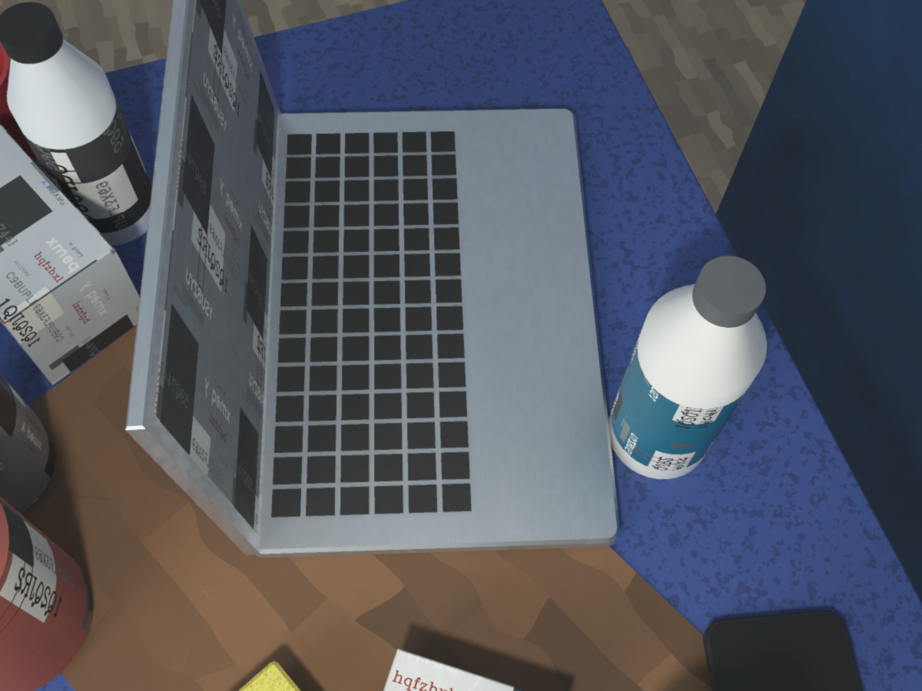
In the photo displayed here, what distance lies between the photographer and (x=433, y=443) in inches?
23.87

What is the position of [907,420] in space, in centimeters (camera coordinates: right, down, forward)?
(42.1, 7.1, 99.7)

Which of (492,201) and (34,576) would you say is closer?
(34,576)

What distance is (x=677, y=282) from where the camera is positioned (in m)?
0.674

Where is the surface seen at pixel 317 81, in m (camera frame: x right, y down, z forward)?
(-0.100, -0.185, 0.741)

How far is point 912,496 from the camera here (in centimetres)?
102.7

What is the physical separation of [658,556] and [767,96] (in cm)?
63.9

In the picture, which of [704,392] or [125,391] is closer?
[704,392]

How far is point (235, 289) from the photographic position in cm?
56.2

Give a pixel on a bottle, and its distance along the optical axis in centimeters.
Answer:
(74, 123), 57.4 centimeters

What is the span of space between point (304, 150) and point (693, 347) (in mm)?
321

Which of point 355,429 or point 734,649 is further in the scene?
point 355,429

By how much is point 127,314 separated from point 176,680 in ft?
0.711

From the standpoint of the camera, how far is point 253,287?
601 millimetres

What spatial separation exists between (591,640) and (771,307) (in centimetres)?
72.0

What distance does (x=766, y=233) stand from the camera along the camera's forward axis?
1.161 m

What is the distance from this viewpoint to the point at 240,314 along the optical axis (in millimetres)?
568

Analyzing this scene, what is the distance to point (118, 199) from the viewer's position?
2.104 feet
